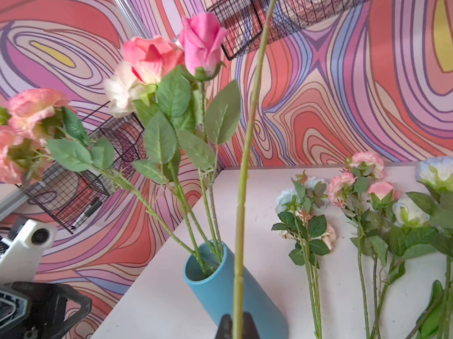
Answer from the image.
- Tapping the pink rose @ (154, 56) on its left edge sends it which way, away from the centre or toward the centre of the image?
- toward the centre
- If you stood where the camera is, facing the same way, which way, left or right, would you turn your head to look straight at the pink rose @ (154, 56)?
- left
